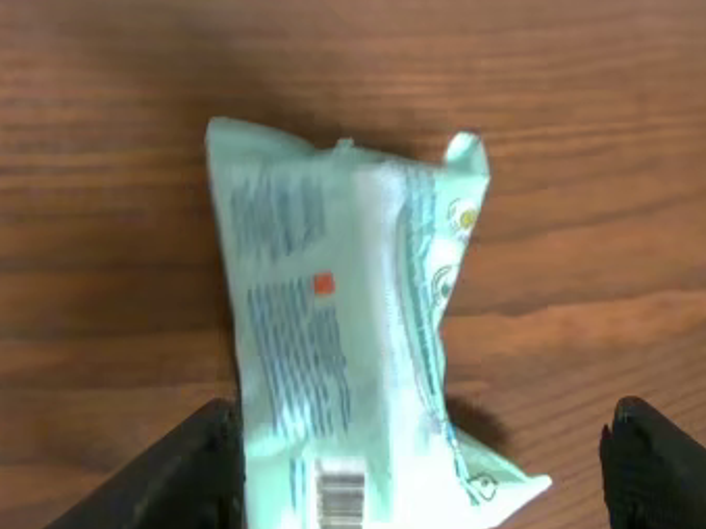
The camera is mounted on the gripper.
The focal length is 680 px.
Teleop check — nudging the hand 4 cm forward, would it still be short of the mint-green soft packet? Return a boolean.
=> true
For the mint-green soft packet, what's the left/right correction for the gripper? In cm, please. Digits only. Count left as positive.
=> 1.9
